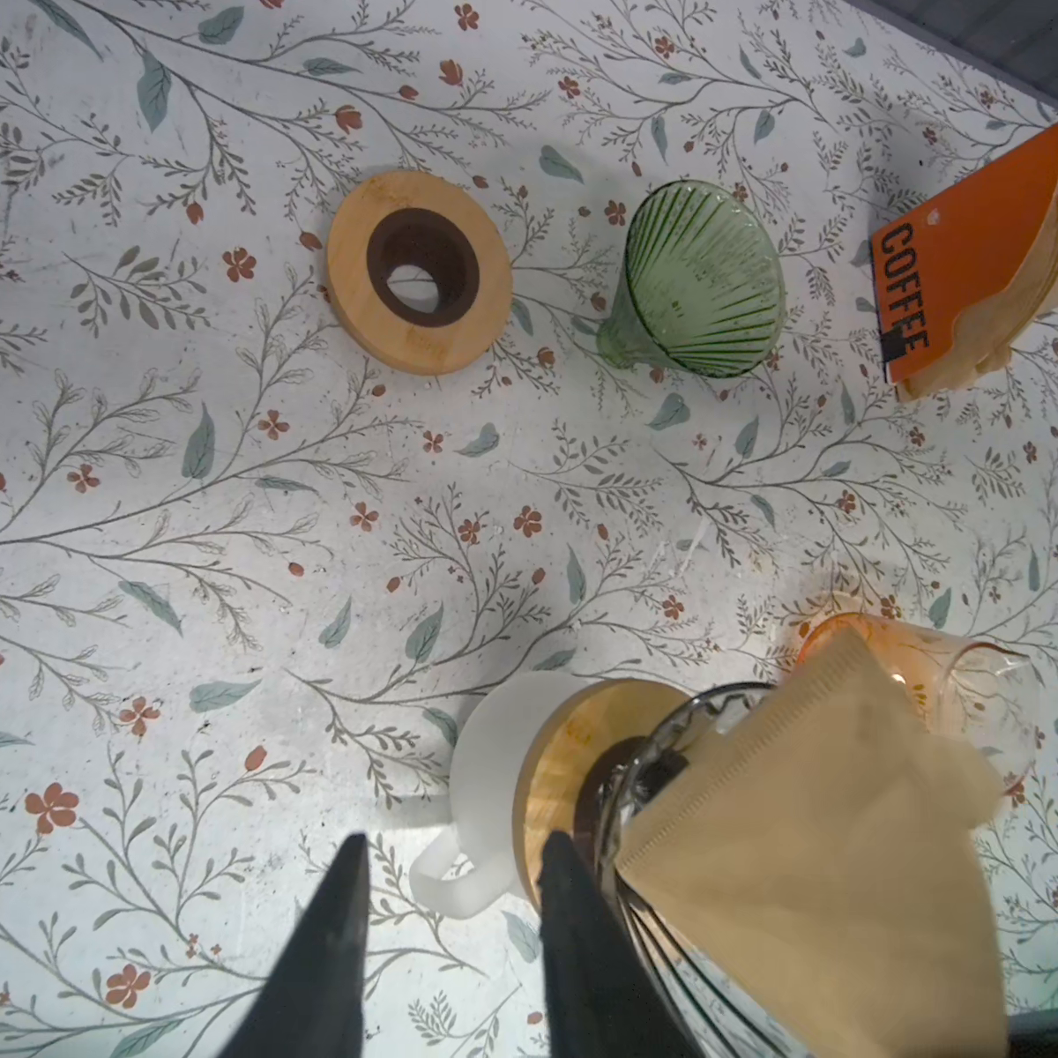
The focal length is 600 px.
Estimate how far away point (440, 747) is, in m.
0.307
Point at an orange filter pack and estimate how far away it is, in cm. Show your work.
Position in the image: (973, 264)
Endpoints: (955, 184), (1036, 317)
Size in pixels = sqrt((1036 - 955)**2 + (317 - 184)**2) = 156 px
Physical size ~ 9.7 cm
Distance = focal length * physical size / size in pixels = 600 * 9.7 / 156 = 37.3 cm
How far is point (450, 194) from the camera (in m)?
0.317
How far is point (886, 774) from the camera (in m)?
0.146
